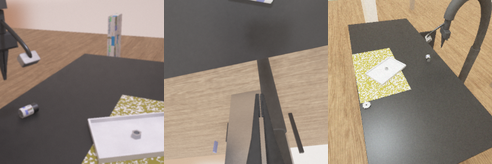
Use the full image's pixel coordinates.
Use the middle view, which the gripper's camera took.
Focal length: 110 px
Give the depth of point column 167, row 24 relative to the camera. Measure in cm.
Looks like 18.3 cm.

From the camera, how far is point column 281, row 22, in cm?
It's about 18.1 cm away.

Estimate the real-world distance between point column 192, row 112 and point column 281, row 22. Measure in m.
Straight line: 1.877 m.

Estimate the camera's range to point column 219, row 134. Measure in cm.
Approximately 249.1 cm.

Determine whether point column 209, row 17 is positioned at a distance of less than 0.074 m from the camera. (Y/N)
N

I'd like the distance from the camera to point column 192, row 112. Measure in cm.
It's roughly 175.2 cm from the lens.

